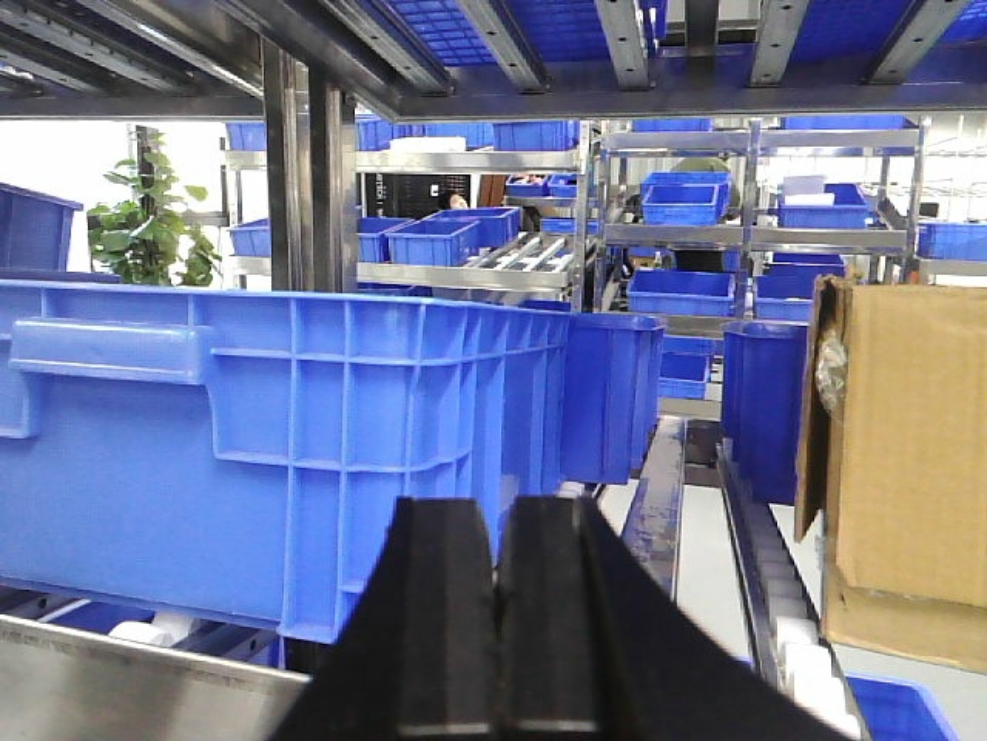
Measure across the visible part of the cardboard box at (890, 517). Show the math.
Actual span: about 18.9 cm
Edges: (890, 286), (890, 652)
Span in the image = 652 - 286 = 366 px
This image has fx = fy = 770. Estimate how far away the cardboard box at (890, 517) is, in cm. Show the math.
Distance from the camera = focal length * actual span / span in the image = 770 * 18.9 / 366 = 39.8 cm
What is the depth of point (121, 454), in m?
0.376
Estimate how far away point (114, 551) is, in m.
0.384
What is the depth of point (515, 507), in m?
0.111
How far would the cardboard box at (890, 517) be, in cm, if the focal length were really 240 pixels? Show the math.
Distance from the camera = focal length * actual span / span in the image = 240 * 18.9 / 366 = 12.4 cm
